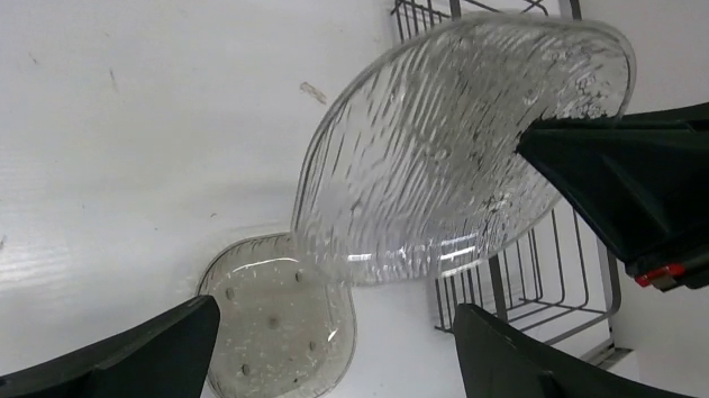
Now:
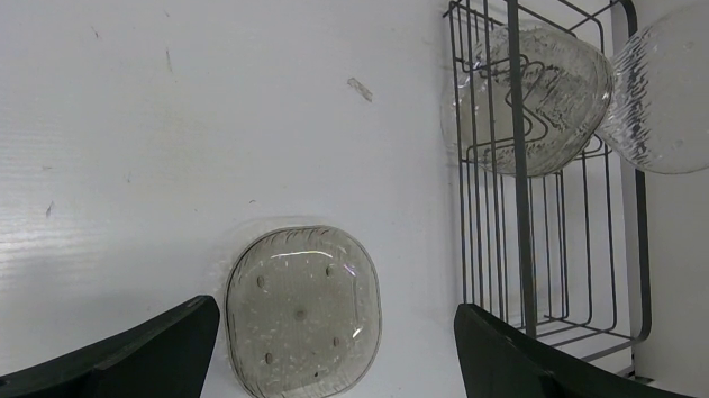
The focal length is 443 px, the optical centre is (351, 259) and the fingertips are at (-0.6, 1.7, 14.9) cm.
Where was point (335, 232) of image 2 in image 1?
[300, 237]
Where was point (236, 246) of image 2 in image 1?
[201, 261]
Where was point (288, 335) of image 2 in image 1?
[263, 344]
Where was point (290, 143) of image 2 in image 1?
[246, 153]
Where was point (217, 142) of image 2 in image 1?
[171, 159]
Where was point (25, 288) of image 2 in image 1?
out of view
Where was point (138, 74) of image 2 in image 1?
[83, 98]
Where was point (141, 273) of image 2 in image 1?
[105, 297]
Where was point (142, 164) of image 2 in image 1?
[95, 189]
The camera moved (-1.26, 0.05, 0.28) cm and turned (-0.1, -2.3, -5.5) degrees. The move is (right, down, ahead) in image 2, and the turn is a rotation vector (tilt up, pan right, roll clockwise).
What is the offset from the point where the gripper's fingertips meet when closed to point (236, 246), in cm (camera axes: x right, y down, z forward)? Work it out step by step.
Match in image 1: (201, 261)
Lens distortion: small
Without the rotation = (201, 261) rotated by (0.1, 2.3, 5.5) degrees = (221, 247)
Disparity in x = 221 − 236 = -15 px
Pixels from centre = 221 − 351 = -130 px
Depth = (focal length × move right − pixels from centre × move ahead) ÷ disparity = (443 × (-1.26) − (-130) × 0.28) ÷ (-15) = (-558.18 − (-36.4)) ÷ (-15) = -521.78 ÷ (-15) = 34.8 cm
Right of the camera = (x − centre x) × depth ÷ focal length = (236 − 351) × 34.8 ÷ 443 = -9.0 cm
Down from the camera = (y − centre y) × depth ÷ focal length = (246 − 259) × 34.8 ÷ 443 = -1.0 cm
From the fingertips = (right, down, depth) − fingertips = (-9.0, -1.0, 34.8) − (-0.6, 1.7, 14.9) = (-8.4, -2.7, 19.9) cm
Between the fingers? no
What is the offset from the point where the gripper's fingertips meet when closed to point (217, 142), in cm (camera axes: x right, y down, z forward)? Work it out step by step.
Match in image 1: (171, 159)
Lens distortion: small
Without the rotation = (171, 159) rotated by (0.1, 2.3, 5.5) degrees = (202, 144)
Disparity in x = 202 − 217 = -15 px
Pixels from centre = 202 − 351 = -149 px
Depth = (focal length × move right − pixels from centre × move ahead) ÷ disparity = (443 × (-1.26) − (-149) × 0.28) ÷ (-15) = (-558.18 − (-41.72)) ÷ (-15) = -516.46 ÷ (-15) = 34.4 cm
Right of the camera = (x − centre x) × depth ÷ focal length = (217 − 351) × 34.4 ÷ 443 = -10.4 cm
Down from the camera = (y − centre y) × depth ÷ focal length = (142 − 259) × 34.4 ÷ 443 = -9.1 cm
From the fingertips = (right, down, depth) − fingertips = (-10.4, -9.1, 34.4) − (-0.6, 1.7, 14.9) = (-9.8, -10.8, 19.5) cm
Between the fingers? no
